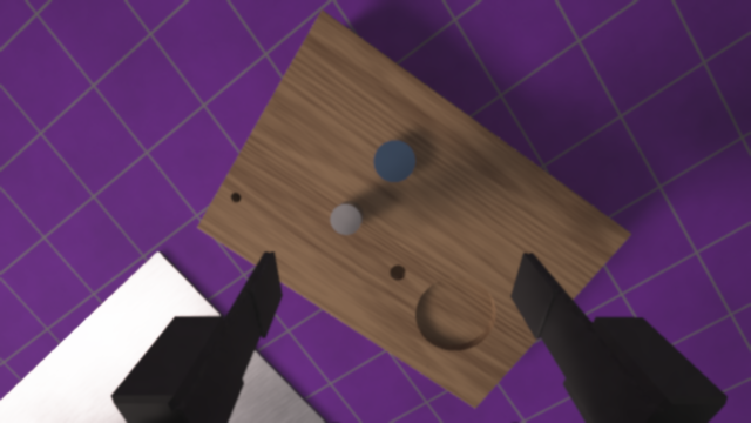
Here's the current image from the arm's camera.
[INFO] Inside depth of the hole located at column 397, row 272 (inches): 0.2in
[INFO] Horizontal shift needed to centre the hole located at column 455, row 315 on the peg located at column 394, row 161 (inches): 3.6in
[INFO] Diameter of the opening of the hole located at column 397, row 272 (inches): 0.3in
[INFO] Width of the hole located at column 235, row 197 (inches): 0.2in
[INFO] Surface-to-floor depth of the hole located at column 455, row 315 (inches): 0.2in
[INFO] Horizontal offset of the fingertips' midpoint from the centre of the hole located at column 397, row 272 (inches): 0.5in
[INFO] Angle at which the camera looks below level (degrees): 80 degrees
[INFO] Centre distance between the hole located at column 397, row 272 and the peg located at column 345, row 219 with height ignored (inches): 1.6in
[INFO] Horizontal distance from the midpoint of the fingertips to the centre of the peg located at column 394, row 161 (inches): 1.8in
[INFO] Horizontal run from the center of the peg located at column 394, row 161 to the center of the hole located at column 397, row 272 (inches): 2.3in
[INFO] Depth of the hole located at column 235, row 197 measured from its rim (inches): 0.4in
